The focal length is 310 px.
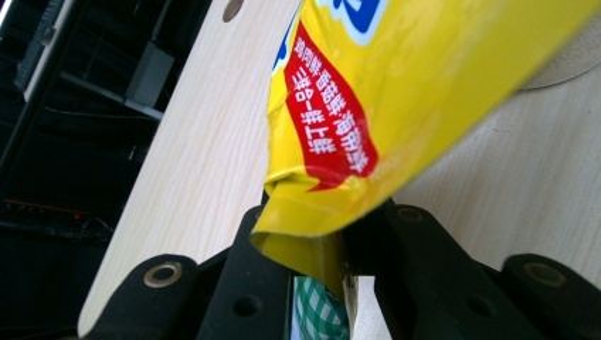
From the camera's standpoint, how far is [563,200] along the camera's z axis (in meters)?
0.146

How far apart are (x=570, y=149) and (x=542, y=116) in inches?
0.86

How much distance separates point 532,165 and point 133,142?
6.757 ft

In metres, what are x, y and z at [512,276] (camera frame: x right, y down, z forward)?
(0.041, 0.020, 0.059)

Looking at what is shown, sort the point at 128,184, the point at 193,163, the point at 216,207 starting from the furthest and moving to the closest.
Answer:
the point at 128,184 > the point at 193,163 > the point at 216,207

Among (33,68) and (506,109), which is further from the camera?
(33,68)

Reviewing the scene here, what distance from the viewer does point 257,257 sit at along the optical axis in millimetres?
64

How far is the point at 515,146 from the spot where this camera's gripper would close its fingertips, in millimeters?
121

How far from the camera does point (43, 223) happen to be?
5.270ft

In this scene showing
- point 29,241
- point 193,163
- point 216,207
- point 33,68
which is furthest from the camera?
point 29,241

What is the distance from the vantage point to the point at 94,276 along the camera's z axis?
4.505 feet

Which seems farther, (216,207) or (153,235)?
(153,235)

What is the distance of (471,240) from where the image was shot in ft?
0.547

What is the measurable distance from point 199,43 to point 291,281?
0.517m

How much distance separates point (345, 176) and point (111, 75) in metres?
2.056

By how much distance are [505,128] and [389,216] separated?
13.8 centimetres

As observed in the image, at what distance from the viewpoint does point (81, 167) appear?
1521mm

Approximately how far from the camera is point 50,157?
1.438 metres

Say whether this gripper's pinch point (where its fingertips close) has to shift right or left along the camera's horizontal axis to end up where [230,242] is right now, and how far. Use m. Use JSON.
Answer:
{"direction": "left", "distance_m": 0.078}

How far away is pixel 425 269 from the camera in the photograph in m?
0.058

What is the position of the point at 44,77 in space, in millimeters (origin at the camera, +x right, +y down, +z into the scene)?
(-841, -306, 1003)

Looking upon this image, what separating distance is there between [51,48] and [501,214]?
4.372 ft

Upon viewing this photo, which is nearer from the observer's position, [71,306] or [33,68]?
[33,68]

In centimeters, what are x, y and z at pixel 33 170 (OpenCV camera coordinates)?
(-127.7, 0.2, 145.8)

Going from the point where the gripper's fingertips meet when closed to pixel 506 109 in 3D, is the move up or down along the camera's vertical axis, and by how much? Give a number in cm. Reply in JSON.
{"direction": "up", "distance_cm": 3.6}

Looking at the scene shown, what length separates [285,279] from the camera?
0.058 meters

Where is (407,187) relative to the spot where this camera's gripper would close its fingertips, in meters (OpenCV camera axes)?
(0.059, 0.009, 0.087)
